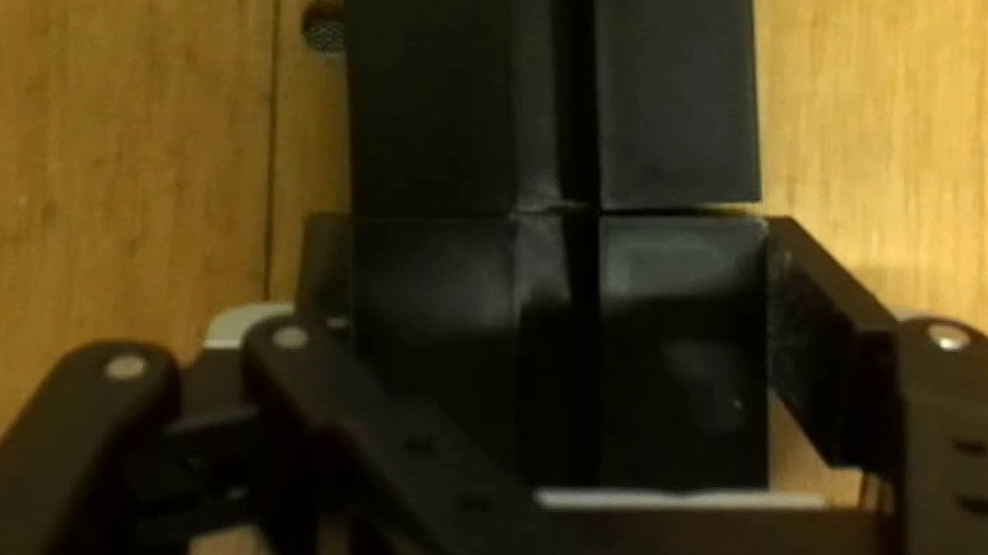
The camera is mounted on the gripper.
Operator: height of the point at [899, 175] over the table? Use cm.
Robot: around 0.0cm
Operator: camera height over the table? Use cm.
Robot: around 16.9cm
